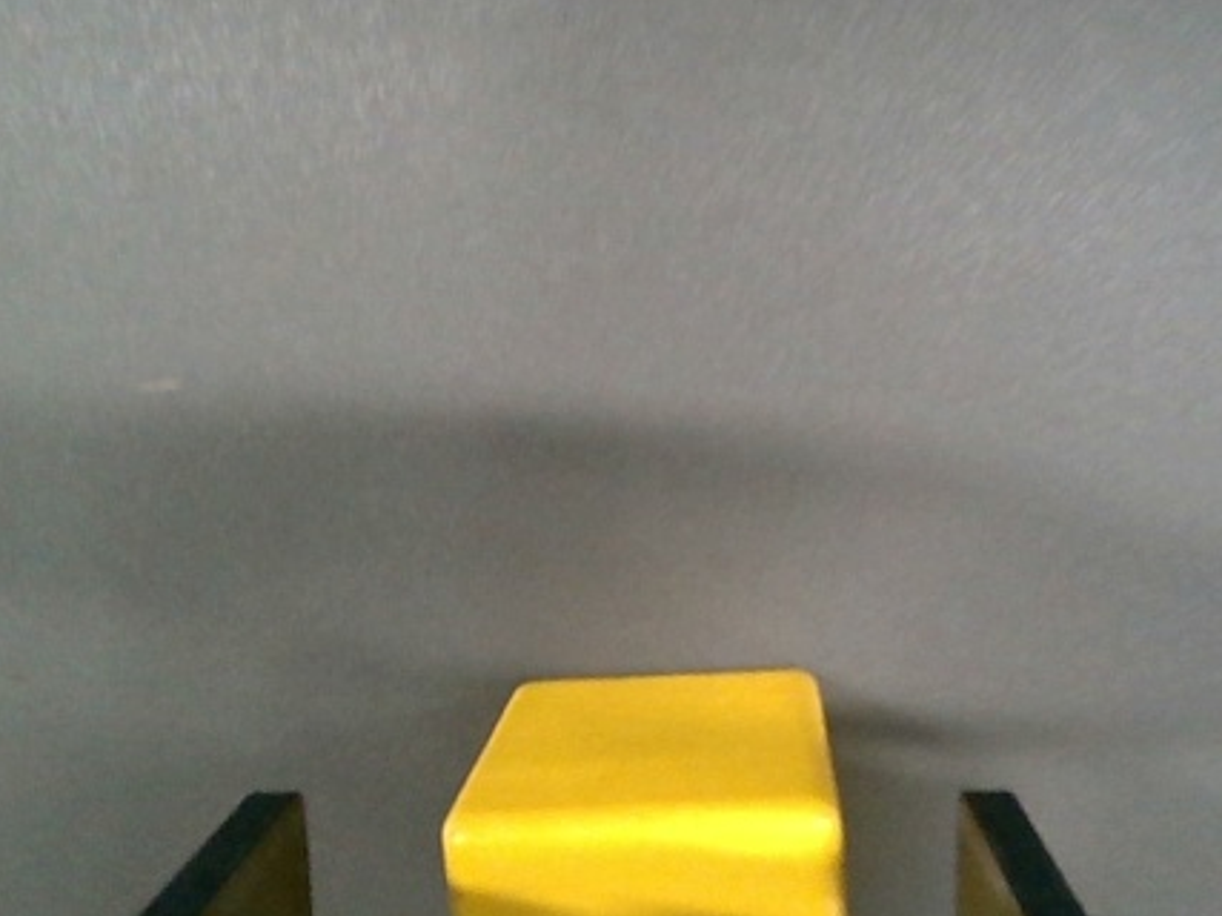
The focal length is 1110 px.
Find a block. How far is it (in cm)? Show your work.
Pixel: (639, 837)
Endpoints: (453, 912), (842, 893)
Span in pixels = sqrt((842 - 453)**2 + (912 - 893)**2) = 389 px
Physical span ~ 4.7 cm
Depth = focal length * physical span / span in pixels = 1110 * 4.7 / 389 = 13.4 cm
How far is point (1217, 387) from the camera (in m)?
0.18
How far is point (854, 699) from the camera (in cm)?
18.5
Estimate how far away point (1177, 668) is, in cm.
18.3
